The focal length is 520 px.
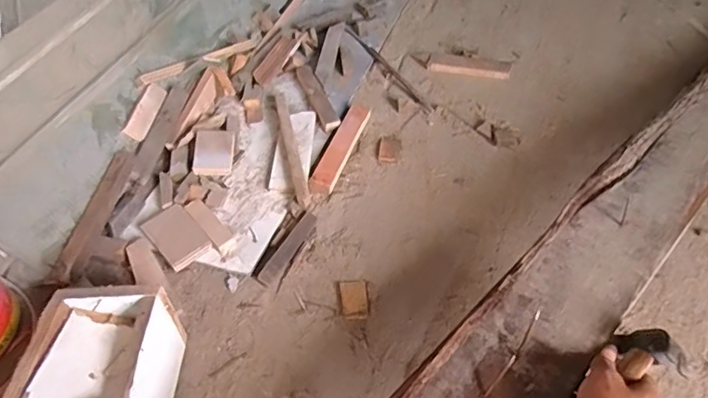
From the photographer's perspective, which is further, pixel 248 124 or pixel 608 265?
pixel 248 124

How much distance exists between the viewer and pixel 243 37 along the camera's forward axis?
1.013m

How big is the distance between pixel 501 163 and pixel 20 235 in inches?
26.72

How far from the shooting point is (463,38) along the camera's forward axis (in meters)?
1.038

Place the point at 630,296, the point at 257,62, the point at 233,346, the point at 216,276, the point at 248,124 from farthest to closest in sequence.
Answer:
1. the point at 257,62
2. the point at 248,124
3. the point at 216,276
4. the point at 233,346
5. the point at 630,296

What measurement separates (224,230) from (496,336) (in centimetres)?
39.9

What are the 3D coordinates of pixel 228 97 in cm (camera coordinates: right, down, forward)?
(-22.2, -18.0, 92.2)

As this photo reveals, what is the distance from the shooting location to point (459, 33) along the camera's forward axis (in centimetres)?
105.4

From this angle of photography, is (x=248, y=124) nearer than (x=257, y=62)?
Yes

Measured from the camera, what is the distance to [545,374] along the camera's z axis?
487 millimetres

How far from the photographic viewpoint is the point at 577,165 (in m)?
0.788

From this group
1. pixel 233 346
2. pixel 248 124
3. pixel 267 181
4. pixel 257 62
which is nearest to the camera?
pixel 233 346

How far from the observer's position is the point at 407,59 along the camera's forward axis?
1.011 metres

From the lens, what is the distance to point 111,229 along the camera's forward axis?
738 millimetres

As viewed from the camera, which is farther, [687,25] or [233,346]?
[687,25]

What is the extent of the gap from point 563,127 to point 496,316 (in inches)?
17.03

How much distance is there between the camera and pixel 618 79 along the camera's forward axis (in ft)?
3.021

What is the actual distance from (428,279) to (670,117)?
16.72 inches

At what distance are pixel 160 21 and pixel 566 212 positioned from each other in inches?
28.81

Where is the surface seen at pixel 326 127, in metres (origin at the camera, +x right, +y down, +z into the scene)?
(-0.046, -0.118, 0.865)

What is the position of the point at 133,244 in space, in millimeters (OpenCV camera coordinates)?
(-307, 63, 726)

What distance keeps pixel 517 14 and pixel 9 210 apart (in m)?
0.966

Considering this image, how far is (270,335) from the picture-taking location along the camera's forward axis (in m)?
0.642
